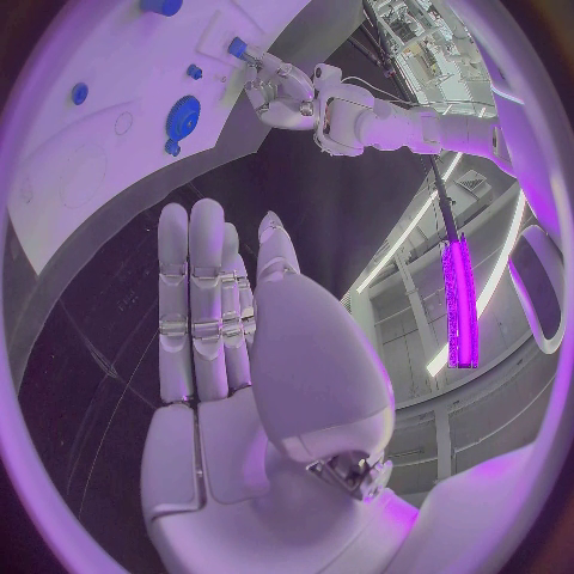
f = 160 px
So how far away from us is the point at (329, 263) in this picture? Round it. Around 4 feet
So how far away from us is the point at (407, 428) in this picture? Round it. Around 5 feet
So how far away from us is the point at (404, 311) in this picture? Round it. Around 8 feet
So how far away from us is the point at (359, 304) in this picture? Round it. Around 8 feet
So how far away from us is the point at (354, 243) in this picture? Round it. Around 4 feet
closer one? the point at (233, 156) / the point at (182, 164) The point at (182, 164)
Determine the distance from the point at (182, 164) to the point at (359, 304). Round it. Around 8 feet
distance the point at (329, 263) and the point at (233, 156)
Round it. Around 3 feet
